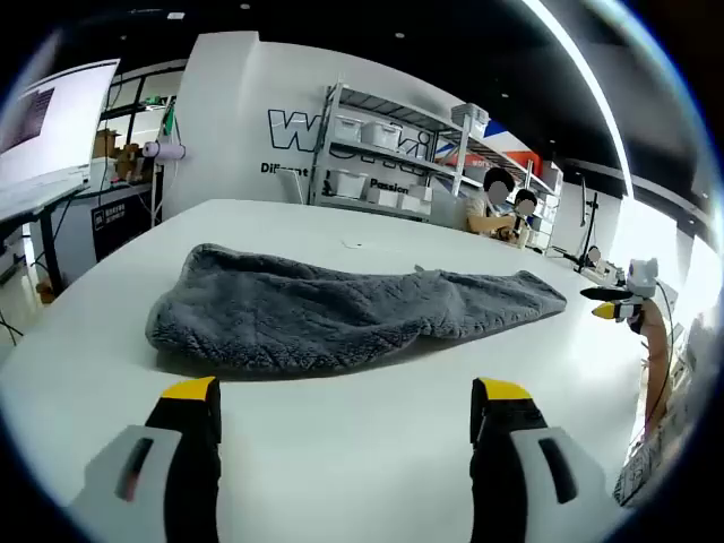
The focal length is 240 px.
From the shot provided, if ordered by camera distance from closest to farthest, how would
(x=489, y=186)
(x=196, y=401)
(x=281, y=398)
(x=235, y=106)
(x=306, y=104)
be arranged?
(x=196, y=401) < (x=281, y=398) < (x=489, y=186) < (x=235, y=106) < (x=306, y=104)

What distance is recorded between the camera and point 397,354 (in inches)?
7.95

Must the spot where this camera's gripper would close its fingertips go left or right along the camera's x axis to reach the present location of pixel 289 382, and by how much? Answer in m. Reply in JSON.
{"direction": "left", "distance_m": 0.044}

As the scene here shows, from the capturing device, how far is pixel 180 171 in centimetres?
182.7

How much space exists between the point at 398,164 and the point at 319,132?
1.097 m

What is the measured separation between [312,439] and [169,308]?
0.138 m

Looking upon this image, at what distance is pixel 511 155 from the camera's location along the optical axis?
135.13 inches

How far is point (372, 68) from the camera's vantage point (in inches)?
85.14

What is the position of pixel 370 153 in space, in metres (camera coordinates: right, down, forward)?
(0.162, -1.342, 2.452)

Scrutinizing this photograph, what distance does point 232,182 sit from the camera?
2.205m

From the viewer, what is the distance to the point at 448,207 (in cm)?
190.0

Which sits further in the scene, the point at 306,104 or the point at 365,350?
the point at 306,104

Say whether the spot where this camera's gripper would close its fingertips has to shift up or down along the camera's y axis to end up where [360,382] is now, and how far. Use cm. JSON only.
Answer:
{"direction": "down", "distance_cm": 3.1}

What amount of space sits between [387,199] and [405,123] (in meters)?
1.241

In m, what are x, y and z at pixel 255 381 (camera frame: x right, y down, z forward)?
(-0.070, 0.075, 0.143)

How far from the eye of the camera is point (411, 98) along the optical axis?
98.46 inches

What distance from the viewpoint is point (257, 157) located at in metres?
2.222

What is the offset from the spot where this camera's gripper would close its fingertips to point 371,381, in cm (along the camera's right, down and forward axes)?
(1.4, 3.2, 4.3)

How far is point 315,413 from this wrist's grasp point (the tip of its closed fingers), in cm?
4.6

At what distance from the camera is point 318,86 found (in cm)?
209.0

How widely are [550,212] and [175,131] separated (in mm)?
6153

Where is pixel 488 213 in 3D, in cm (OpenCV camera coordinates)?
(96.3, -43.4, 151.7)

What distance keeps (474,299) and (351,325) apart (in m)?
0.215

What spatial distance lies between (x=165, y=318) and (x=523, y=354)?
355mm

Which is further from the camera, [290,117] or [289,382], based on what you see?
[290,117]

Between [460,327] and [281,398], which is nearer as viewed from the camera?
[281,398]

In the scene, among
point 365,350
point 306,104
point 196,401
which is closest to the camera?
point 196,401
